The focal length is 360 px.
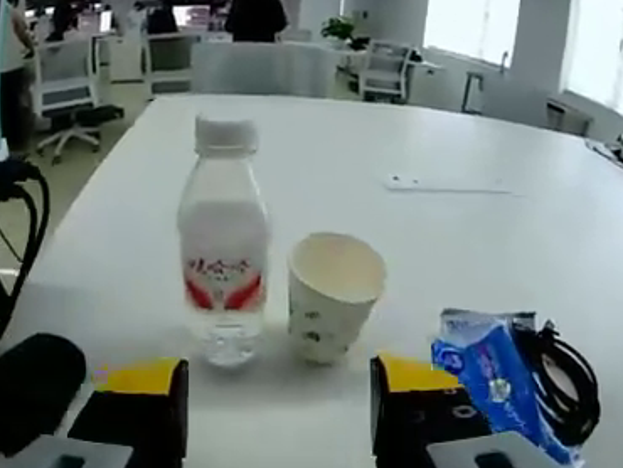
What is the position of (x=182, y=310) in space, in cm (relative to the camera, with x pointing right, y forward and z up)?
(-10.6, 27.8, -6.5)

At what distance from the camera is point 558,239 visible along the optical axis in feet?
1.500

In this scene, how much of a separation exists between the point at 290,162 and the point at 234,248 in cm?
40.5

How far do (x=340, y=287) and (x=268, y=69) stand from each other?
93.6 centimetres

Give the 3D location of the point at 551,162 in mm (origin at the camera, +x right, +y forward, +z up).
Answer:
(682, 821, 183)

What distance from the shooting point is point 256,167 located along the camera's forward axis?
1.751ft

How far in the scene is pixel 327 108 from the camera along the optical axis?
91.2 centimetres

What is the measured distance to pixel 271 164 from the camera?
0.555 metres

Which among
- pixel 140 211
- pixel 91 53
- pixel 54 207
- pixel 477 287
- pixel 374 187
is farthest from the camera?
pixel 91 53

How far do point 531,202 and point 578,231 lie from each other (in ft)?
0.352

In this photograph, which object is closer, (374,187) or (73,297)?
(73,297)

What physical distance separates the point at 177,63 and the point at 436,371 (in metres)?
2.503

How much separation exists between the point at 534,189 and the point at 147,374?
29.01 inches

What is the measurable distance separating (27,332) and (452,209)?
0.531 m

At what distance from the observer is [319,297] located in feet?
0.681

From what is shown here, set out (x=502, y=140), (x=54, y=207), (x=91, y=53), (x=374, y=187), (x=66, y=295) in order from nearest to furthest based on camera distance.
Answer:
(x=66, y=295) < (x=374, y=187) < (x=502, y=140) < (x=54, y=207) < (x=91, y=53)

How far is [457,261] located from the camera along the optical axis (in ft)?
1.264

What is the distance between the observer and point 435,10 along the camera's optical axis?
3.687 m

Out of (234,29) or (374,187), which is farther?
(234,29)

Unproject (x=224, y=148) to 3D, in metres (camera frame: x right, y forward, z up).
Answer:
(-0.041, 0.160, 0.040)

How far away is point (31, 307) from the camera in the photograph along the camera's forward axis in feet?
0.779

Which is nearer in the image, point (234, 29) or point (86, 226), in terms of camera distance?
point (86, 226)

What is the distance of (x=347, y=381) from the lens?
243 millimetres
